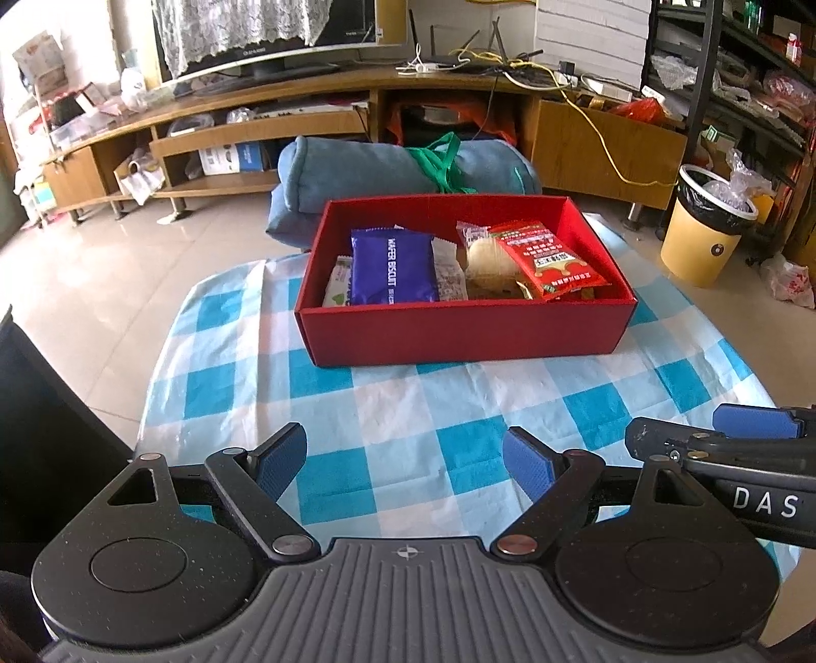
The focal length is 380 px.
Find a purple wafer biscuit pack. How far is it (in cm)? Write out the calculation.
Position in the image: (392, 265)
Endpoints: (350, 268), (434, 262)
Apparent size = √((434 - 350)² + (268 - 262)²) = 84 px
Physical size ≈ 7.3 cm
Depth = focal length × physical size / apparent size = 380 × 7.3 / 84 = 33.0 cm
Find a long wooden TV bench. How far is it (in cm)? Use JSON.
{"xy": [305, 118], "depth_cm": 79.8}
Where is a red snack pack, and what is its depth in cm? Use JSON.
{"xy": [548, 256], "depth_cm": 31.8}
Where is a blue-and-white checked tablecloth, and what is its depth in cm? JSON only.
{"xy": [429, 408], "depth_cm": 30.6}
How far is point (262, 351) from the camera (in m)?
0.35
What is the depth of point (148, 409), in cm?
31.3
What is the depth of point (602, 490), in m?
0.09
